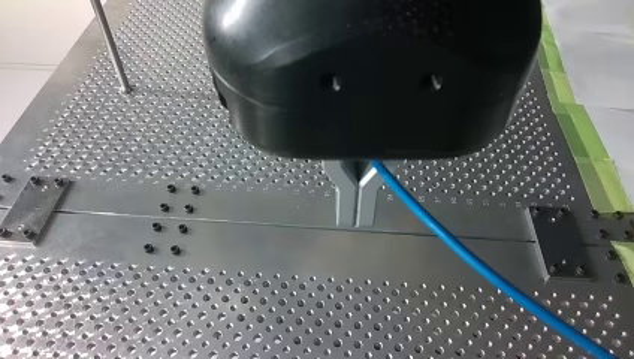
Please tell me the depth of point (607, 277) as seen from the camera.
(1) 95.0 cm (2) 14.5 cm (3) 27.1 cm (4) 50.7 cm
(4)
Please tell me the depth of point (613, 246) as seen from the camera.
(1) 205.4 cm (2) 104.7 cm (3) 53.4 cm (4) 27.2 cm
(3)
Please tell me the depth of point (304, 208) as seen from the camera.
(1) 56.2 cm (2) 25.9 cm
(1)
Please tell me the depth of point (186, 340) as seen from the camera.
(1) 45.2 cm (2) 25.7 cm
(1)
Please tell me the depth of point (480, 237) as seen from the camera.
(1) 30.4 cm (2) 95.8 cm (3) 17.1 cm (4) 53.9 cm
(4)
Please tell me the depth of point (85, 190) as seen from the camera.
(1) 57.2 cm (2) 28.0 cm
(1)
